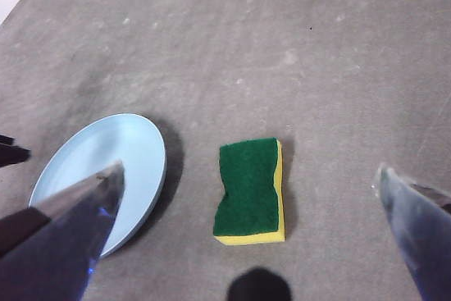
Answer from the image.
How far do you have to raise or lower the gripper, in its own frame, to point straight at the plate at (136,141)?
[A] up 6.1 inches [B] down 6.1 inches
B
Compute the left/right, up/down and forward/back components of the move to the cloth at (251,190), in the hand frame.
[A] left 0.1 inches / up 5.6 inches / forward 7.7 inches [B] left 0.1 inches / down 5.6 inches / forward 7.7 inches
B
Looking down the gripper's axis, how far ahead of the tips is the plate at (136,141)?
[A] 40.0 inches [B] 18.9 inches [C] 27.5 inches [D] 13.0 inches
D
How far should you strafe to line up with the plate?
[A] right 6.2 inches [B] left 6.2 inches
B
